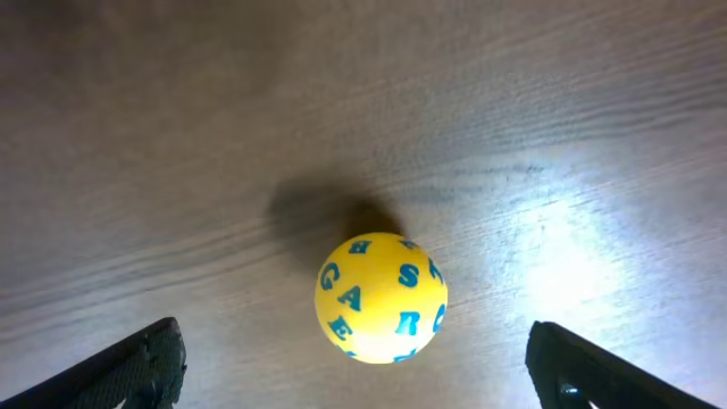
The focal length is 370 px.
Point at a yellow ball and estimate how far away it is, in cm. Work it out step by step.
Location: (379, 285)
Opposite edges: (333, 252), (425, 344)
Span in pixels = √((425 - 333)² + (344 - 252)²) = 130 px
Real span ≈ 6.0 cm
Depth = focal length × real span / span in pixels = 370 × 6.0 / 130 = 17.1 cm
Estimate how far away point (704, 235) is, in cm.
21.9
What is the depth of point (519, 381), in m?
0.27
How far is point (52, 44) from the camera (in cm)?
17.0
